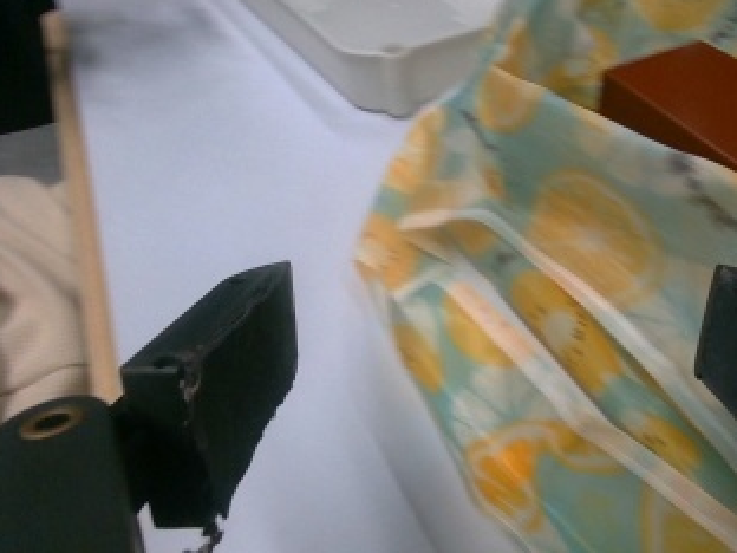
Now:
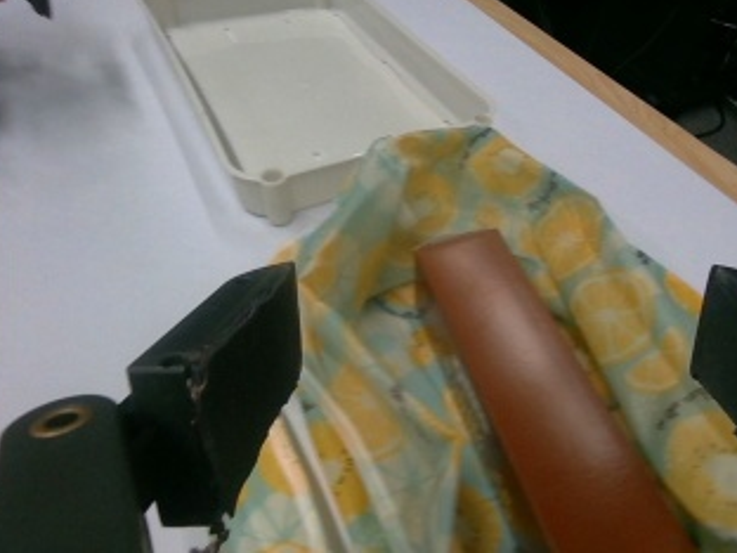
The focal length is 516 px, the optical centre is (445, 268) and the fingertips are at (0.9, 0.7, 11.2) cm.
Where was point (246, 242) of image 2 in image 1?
[368, 135]
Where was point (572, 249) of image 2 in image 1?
out of view
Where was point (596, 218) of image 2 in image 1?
out of view
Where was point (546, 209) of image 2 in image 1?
out of view
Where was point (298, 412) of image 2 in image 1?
[492, 270]
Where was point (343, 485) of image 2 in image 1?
[583, 340]
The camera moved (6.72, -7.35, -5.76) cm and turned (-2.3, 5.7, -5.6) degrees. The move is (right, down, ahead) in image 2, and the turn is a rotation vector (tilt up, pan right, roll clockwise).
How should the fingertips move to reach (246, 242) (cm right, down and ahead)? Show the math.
In image 1: (368, 135)
Lens distortion: small
Corrected for the turn = (368, 135) rotated by (2.3, -5.7, 5.6) degrees = (328, 100)
Shift in y = 100 − 242 = -142 px
Pixels from centre = 100 − 268 = -168 px
Depth = (focal length × move down − pixels from centre × move ahead) ÷ shift = (516 × (-7.35) − (-168) × (-5.76)) ÷ (-142) = (-3792.6 − 967.68) ÷ (-142) = -4760.28 ÷ (-142) = 33.5 cm
Right of the camera = (x − centre x) × depth ÷ focal length = (246 − 445) × 33.5 ÷ 516 = -12.9 cm
Down from the camera = (y − centre y) × depth ÷ focal length = (242 − 268) × 33.5 ÷ 516 = -1.7 cm
From the fingertips = (right, down, depth) − fingertips = (-12.9, -1.7, 33.5) − (0.9, 0.7, 11.2) = (-13.8, -2.4, 22.3) cm
Between the fingers? no
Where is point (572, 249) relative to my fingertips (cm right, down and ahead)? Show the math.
In image 1: out of view, so can't triangulate
Depth by eye ≈ 28.2 cm
Right of the camera = (x − centre x) × depth ÷ focal length = (572 − 445) × 28.2 ÷ 516 = 6.9 cm
Down from the camera = (y − centre y) × depth ÷ focal length = (249 − 268) × 28.2 ÷ 516 = -1.0 cm
From the fingertips = (right, down, depth) − fingertips = (6.9, -1.0, 28.2) − (0.9, 0.7, 11.2) = (6.0, -1.7, 17.0) cm
Between the fingers? no
